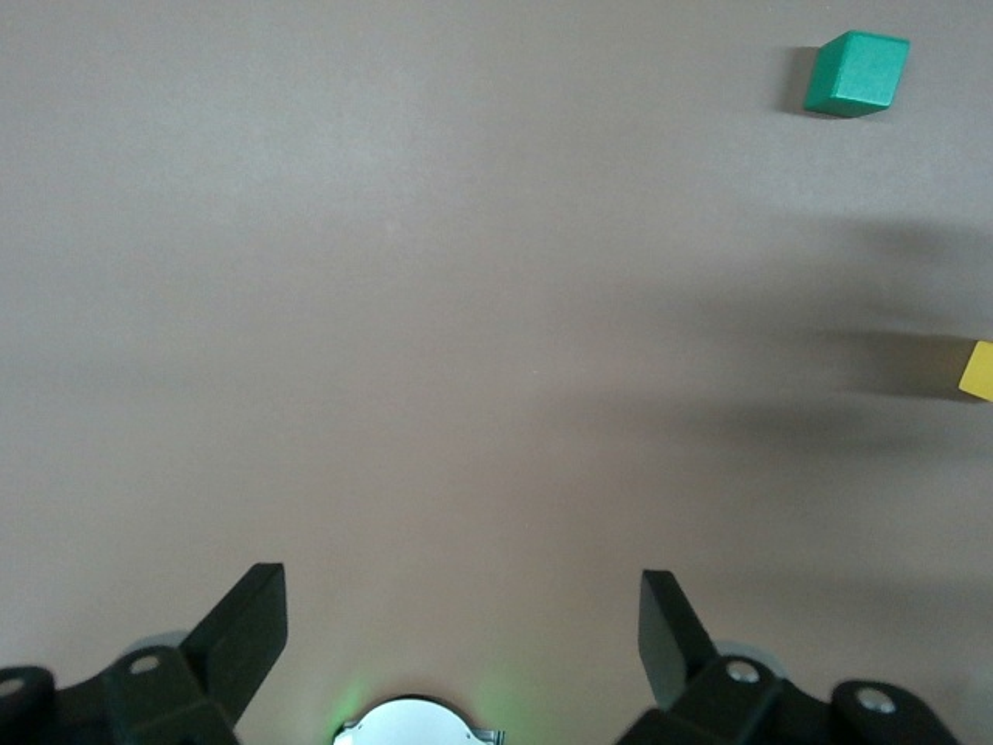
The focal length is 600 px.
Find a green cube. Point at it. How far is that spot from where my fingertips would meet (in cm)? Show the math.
Where the fingertips would meet: pixel (463, 606), depth: about 16.4 cm
Green cube: pixel (860, 65), depth: about 46.3 cm
Ahead = object depth - fingertip depth = 46.3 - 16.4 = 29.9 cm
Right of the fingertips: about 29.0 cm
Down from the fingertips: about -30.6 cm
Straight-line distance = sqrt(ahead^2 + right^2 + down^2) = sqrt(29.9^2 + 29.0^2 + (-30.6)^2) = 51.7 cm
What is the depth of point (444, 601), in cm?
65.5
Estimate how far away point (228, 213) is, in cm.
55.9
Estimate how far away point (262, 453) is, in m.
0.619
